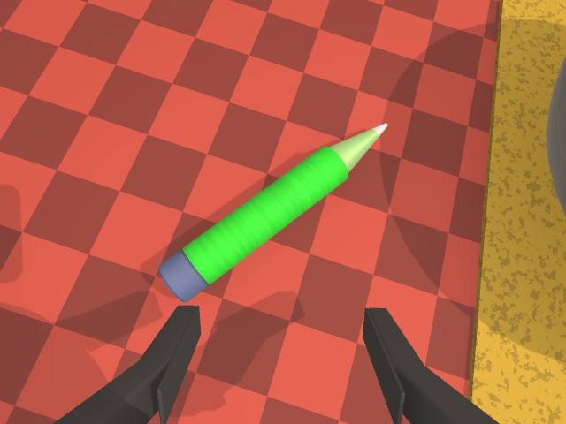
Operator: When you look at this picture and think about how far things are from the camera, which would you say is nearer, the marker at 263,216 or point 79,71?
Robot: I'd say the marker at 263,216.
Operator: When you look at this picture and think about how far things are from the camera, which would you say is nearer, point 552,26 or point 271,132?
Robot: I'd say point 271,132.
Operator: When you look at this picture and think about how far things are from the camera, which would you say is nearer, point 395,186 or point 540,56?
Robot: I'd say point 395,186.
Operator: the camera and point 55,287 less than 9 cm apart?
Robot: no
Operator: What is the distance between the camera and point 27,259?
Robot: Around 12.9 cm.
